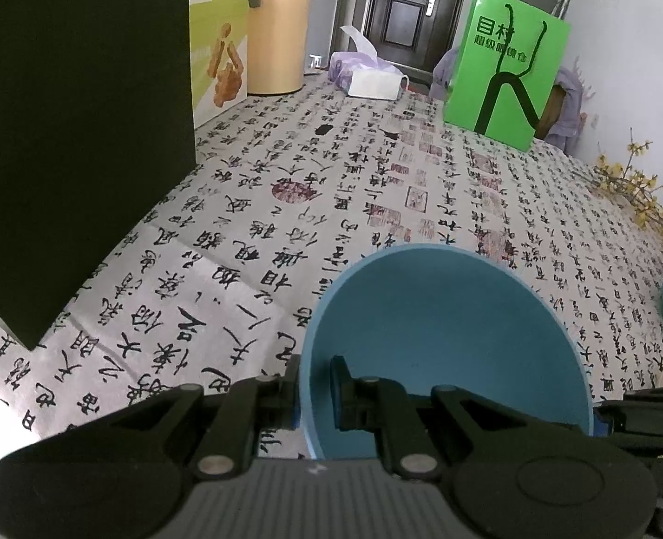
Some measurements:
[request] which is nearer, the spot at (465,454) or the tabletop at (369,191)
[reply] The spot at (465,454) is closest.
[request] closest to cam between the plain blue bowl at (452,322) and the spot at (148,95)?
[reply] The closer one is the plain blue bowl at (452,322).
[request] Give an estimate of the distance between the tabletop at (369,191) and the plain blue bowl at (452,322). Measure in centimetres.
[reply] approx 20.5 centimetres
[request] Depth comparison between the spot at (408,53) and the spot at (275,347): which is farther?
[reply] Farther: the spot at (408,53)
[request] distance the spot at (275,347) and the spot at (465,454)
Measure in centimetres.
[reply] That's roughly 17.2 centimetres.
[request] In three-dimensional space, how far apart are the spot at (172,134) and the spot at (148,95), in centimetres?
[reply] It's about 5.6 centimetres.
[request] Tell me the distance from the viewpoint to the spot at (316,341). Measure in centimetres.
[reply] 13.0 centimetres or so.
[request] Measure the straight-line distance from the spot at (316,341) to the spot at (408,53). Measure in centimetres.
[reply] 507.7 centimetres
